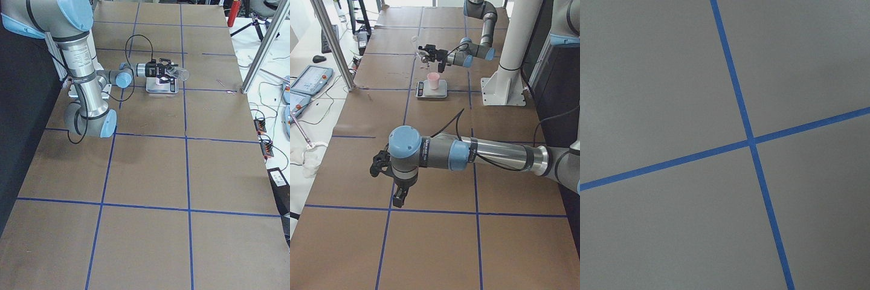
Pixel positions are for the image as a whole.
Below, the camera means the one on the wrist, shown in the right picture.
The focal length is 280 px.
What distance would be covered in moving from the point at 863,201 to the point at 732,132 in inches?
8.69

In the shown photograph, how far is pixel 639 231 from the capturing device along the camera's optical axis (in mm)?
435

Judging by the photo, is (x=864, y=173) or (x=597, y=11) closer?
(x=864, y=173)

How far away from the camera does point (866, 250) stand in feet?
1.305

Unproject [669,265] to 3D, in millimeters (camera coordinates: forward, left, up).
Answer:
(426, 83, -181)

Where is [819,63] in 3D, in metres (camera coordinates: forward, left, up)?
(0.427, -0.146, 0.126)

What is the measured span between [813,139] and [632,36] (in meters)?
0.331

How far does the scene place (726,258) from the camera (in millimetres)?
418

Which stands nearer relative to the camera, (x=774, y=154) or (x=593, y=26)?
(x=774, y=154)

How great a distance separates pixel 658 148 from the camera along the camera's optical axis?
1.451ft

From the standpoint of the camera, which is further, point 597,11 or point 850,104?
point 597,11

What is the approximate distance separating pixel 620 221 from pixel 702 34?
319mm

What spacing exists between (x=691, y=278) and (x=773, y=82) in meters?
0.321

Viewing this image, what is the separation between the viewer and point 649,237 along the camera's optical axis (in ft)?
1.420

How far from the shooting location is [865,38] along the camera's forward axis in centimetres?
42.3

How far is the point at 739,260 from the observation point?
1.364 feet

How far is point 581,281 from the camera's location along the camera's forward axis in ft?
1.437
